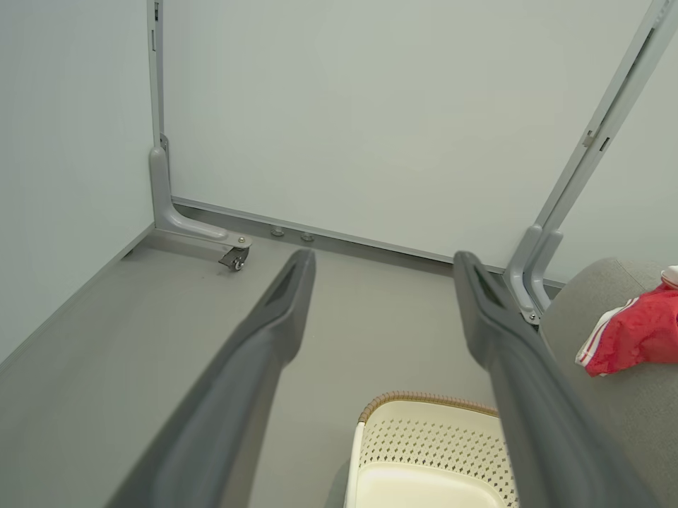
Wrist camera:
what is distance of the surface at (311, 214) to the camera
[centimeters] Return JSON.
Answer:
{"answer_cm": 89.7}
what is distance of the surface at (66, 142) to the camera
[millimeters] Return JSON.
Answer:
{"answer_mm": 487}
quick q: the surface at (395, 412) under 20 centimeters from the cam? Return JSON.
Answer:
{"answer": false}
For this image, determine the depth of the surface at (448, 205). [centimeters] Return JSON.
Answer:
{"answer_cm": 85.7}
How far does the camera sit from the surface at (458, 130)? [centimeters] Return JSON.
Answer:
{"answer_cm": 75.4}
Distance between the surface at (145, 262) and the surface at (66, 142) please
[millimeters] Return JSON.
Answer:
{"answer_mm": 366}
